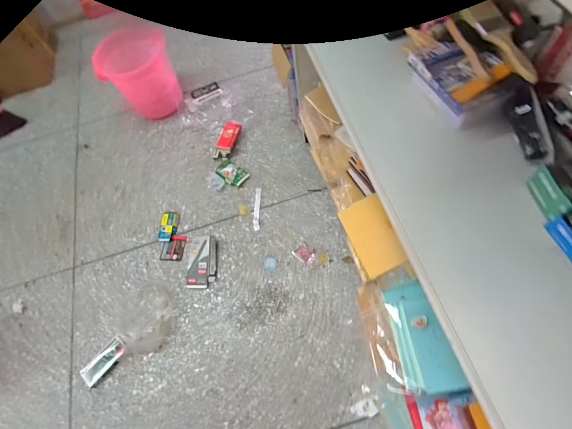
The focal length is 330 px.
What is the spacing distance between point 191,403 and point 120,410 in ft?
0.789

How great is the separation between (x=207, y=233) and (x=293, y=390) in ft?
2.086

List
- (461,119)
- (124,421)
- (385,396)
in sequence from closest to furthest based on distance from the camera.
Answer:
(461,119)
(385,396)
(124,421)

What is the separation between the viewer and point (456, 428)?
2.158 ft

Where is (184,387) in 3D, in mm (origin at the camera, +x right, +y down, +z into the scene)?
(-333, 567, 1066)

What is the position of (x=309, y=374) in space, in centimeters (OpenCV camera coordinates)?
(7.4, 50.7, 103.1)

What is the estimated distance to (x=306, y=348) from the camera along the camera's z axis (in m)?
1.067

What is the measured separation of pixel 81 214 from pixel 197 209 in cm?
49.9

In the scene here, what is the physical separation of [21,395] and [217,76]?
60.06 inches

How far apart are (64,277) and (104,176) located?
1.461 ft

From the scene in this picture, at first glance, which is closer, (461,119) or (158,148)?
(461,119)

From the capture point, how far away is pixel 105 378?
109.8cm

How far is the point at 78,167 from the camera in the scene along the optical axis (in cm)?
146.6

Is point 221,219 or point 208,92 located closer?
point 221,219

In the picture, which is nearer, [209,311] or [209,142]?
[209,311]

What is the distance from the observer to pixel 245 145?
1444 millimetres

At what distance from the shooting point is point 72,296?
1237 mm

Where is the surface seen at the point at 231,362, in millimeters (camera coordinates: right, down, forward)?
(-181, 490, 1077)

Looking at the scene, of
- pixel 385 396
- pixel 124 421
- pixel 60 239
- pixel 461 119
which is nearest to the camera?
pixel 461 119

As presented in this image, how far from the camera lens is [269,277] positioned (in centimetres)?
118.9

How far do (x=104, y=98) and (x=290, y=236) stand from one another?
1175mm

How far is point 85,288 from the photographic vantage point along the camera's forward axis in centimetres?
124.2

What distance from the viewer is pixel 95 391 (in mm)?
1102
